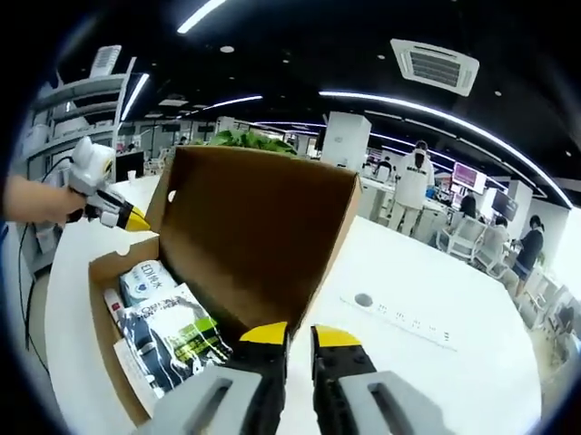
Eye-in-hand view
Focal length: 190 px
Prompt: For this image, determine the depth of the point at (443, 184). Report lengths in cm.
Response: 449.0 cm

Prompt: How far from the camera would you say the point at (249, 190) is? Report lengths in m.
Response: 0.180 m

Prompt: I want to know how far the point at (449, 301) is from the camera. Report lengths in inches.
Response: 14.8 in

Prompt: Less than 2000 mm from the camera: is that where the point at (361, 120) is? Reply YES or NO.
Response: NO

